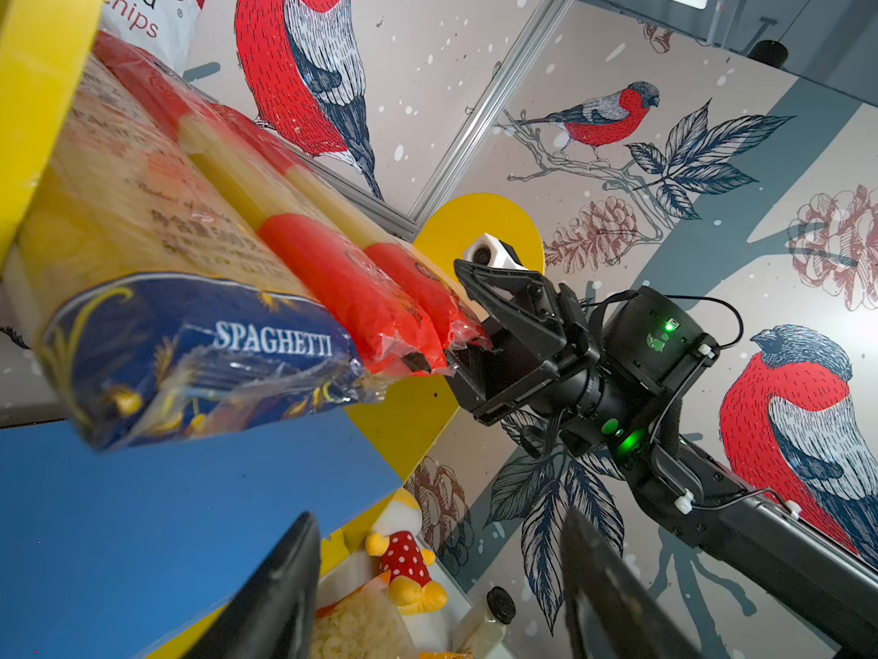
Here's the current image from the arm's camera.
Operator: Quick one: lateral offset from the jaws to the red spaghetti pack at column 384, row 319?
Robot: left 1.8 centimetres
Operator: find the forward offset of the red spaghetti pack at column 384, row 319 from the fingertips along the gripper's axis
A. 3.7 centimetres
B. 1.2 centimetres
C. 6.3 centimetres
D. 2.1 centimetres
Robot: C
